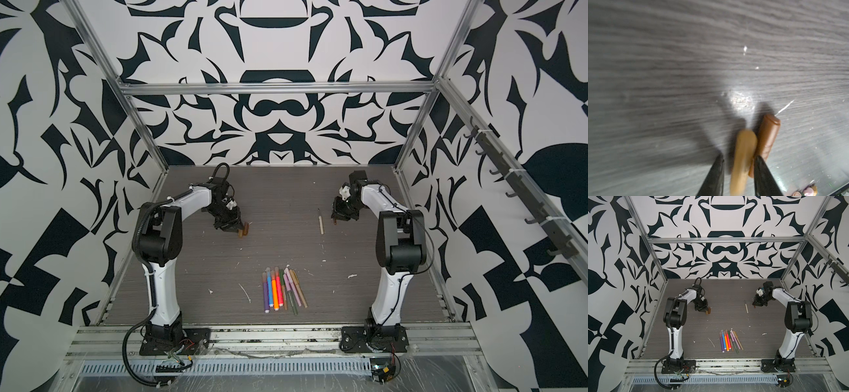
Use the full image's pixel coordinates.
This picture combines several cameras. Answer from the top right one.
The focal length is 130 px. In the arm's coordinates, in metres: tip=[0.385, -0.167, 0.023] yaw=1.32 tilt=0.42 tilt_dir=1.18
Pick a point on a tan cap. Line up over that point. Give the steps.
Tan cap: pixel (741, 160)
Where the gripper would land: (736, 164)
Offset right in the picture ≈ 0.002 m
Offset up in the picture ≈ 0.008 m
Picture right, in the arm's axes = (cos(yaw), sin(yaw)) = (cos(1.32), sin(1.32)) = (0.248, 0.969)
Picture up, in the arm's axes = (-sin(yaw), cos(yaw)) = (-0.969, 0.248)
Move = offset right × picture right + offset up × picture up = 0.002 × (0.248, 0.969) + 0.008 × (-0.969, 0.248) = (-0.007, 0.004) m
New position = tip + move = (0.385, -0.167) + (-0.007, 0.004) = (0.378, -0.163) m
Distance to move = √((-0.007)² + 0.004²) = 0.008 m
Already lined up (within 0.02 m)? 0.008 < 0.02, so yes
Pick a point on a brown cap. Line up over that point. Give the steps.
Brown cap: pixel (767, 138)
Where the gripper would land: (736, 164)
Offset right in the picture ≈ 0.021 m
Offset up in the picture ≈ 0.021 m
Picture right, in the arm's axes = (cos(yaw), sin(yaw)) = (cos(1.32), sin(1.32)) = (0.248, 0.969)
Picture up, in the arm's axes = (-sin(yaw), cos(yaw)) = (-0.969, 0.248)
Move = offset right × picture right + offset up × picture up = 0.021 × (0.248, 0.969) + 0.021 × (-0.969, 0.248) = (-0.015, 0.026) m
New position = tip + move = (0.385, -0.167) + (-0.015, 0.026) = (0.370, -0.141) m
Distance to move = √((-0.015)² + 0.026²) = 0.030 m
Already lined up (within 0.02 m)? 0.030 ≥ 0.02, so no
